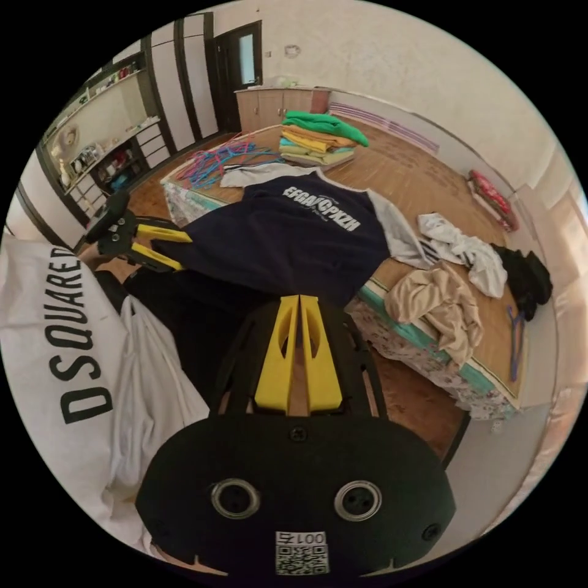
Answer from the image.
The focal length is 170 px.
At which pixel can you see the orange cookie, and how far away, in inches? can't see any orange cookie
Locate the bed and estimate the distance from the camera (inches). column 422, row 184, 27 inches
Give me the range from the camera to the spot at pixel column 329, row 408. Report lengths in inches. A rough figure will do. 2
